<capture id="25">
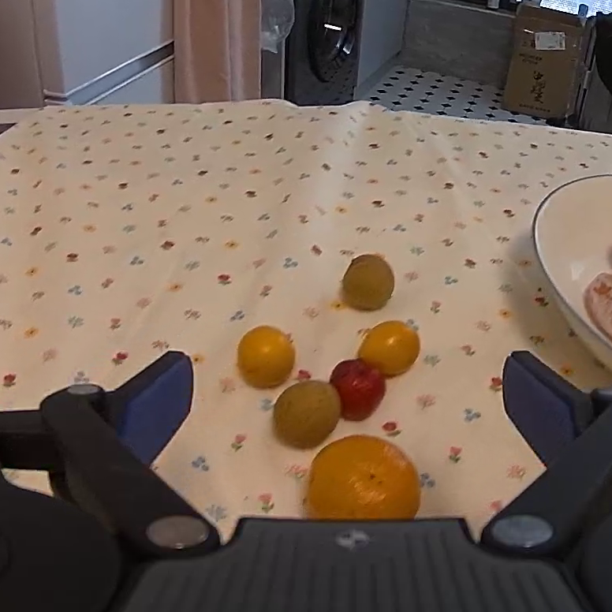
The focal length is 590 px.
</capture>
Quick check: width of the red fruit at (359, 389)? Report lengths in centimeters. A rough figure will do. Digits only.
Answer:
2
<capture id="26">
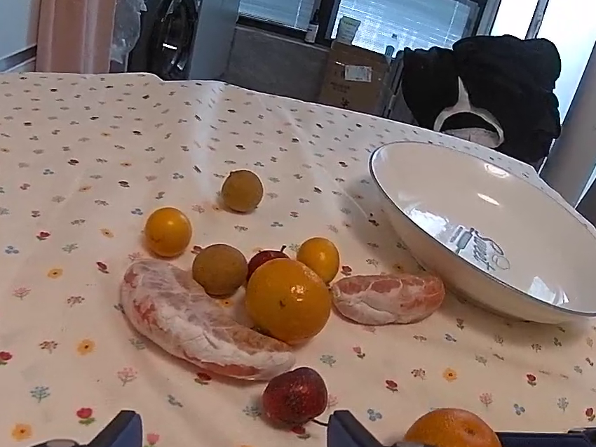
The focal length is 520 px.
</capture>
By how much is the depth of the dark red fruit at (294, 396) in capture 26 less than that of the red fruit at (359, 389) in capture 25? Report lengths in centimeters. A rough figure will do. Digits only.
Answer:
3
